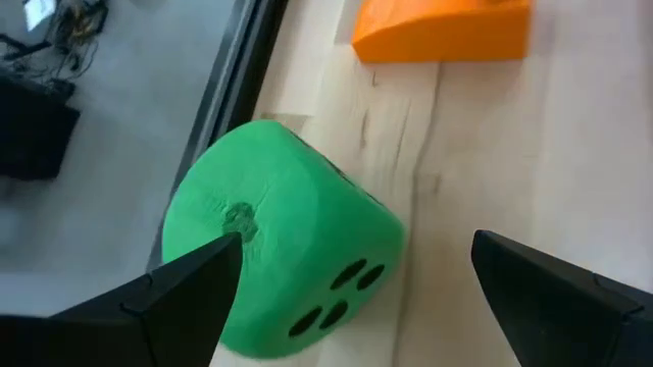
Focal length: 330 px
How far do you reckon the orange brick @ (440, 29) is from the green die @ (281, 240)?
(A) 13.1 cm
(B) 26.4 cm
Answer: (A) 13.1 cm
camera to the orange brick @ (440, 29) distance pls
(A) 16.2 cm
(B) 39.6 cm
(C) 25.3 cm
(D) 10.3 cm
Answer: (A) 16.2 cm
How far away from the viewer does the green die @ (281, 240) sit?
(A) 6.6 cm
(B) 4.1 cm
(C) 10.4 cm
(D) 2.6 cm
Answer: (C) 10.4 cm
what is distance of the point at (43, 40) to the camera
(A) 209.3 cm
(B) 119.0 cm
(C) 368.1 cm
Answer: (A) 209.3 cm
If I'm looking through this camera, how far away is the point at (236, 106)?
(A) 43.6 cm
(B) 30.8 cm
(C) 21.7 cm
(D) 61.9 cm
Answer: (C) 21.7 cm
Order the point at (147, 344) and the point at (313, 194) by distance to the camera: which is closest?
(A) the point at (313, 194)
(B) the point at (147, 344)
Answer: (B) the point at (147, 344)
